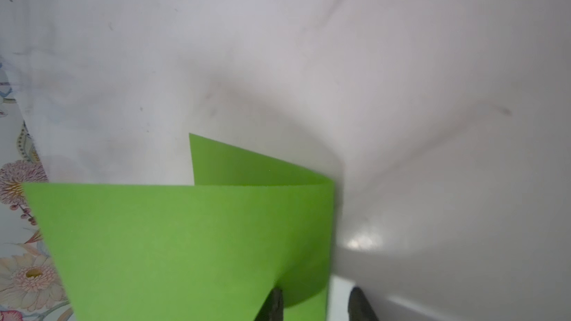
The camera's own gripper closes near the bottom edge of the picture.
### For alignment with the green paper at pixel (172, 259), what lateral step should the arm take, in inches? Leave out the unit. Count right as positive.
-2.1

